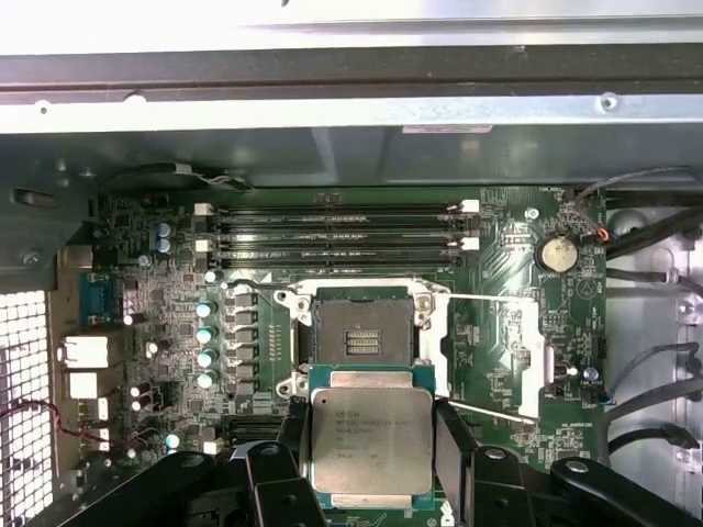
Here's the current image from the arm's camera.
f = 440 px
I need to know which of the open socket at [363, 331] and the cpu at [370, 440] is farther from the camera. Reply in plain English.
Of the open socket at [363, 331] and the cpu at [370, 440], the one with the larger depth is the open socket.
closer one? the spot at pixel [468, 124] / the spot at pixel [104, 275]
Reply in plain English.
Comparing the spot at pixel [468, 124] and the spot at pixel [104, 275], the smaller distance from the camera belongs to the spot at pixel [468, 124].
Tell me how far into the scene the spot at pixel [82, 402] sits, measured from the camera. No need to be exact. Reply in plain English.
Along the camera's viewing axis, the spot at pixel [82, 402] is 25 cm out.
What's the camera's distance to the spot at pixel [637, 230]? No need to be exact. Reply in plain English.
The distance between the lens and the spot at pixel [637, 230] is 26 cm.
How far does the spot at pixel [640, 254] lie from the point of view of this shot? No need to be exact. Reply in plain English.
Measured from the camera, the spot at pixel [640, 254] is 27 cm away.
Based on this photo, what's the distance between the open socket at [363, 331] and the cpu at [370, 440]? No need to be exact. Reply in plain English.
The open socket at [363, 331] and the cpu at [370, 440] are 11 cm apart.
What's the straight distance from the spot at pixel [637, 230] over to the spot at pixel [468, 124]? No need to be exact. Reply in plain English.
The 3D distance between the spot at pixel [637, 230] and the spot at pixel [468, 124] comes to 21 cm.
